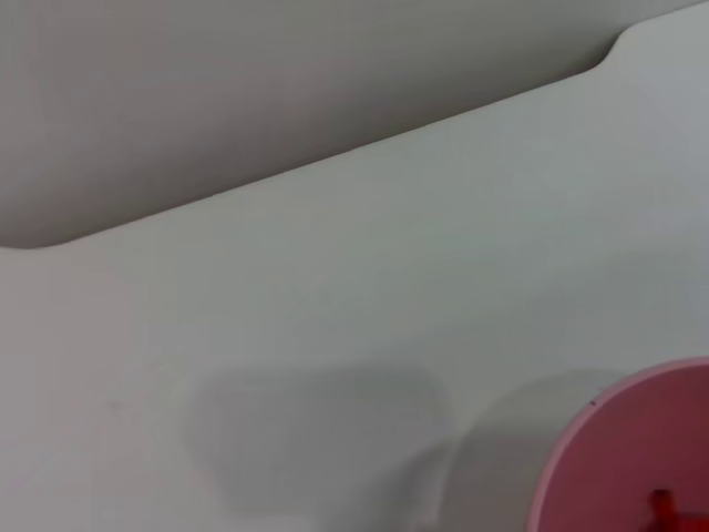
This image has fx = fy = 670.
<question>How far is the spot at (519, 125) from where the picture was taken, in m? Return JSON.</question>
<answer>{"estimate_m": 0.363}</answer>
<question>More than 0.71 m between the camera and the spot at (92, 268)? Return JSON.</question>
<answer>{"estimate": false}</answer>
<question>Quick one: depth of the spot at (305, 313), in m? Return JSON.</question>
<answer>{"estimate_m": 0.288}</answer>
<question>What depth would a depth sensor at the camera report for the spot at (30, 38), in m? Return JSON.</question>
<answer>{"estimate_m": 0.251}</answer>
